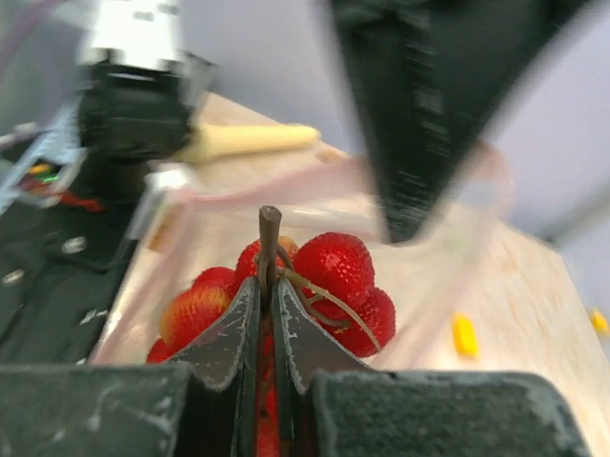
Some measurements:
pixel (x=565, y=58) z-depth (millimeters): 601
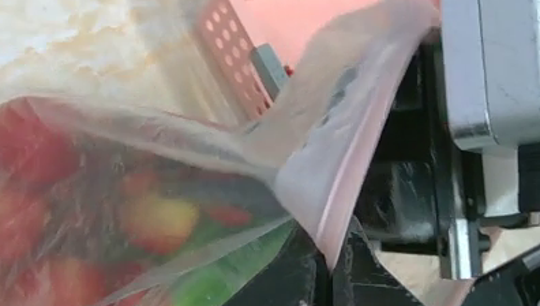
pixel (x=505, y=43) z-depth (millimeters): 124
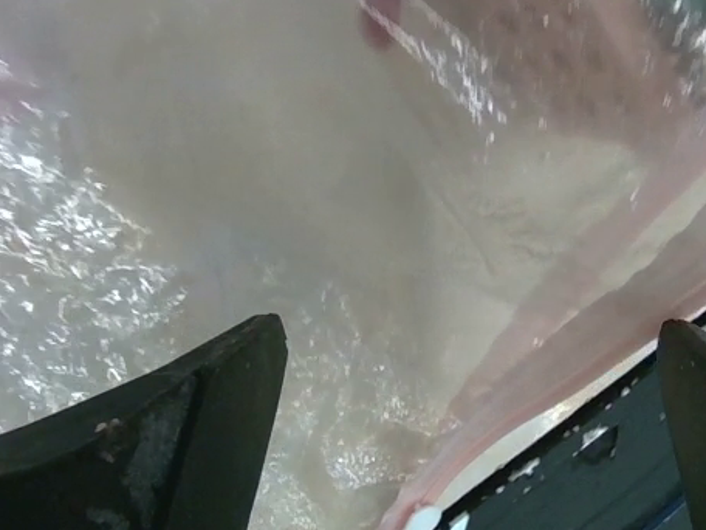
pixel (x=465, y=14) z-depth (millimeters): 211
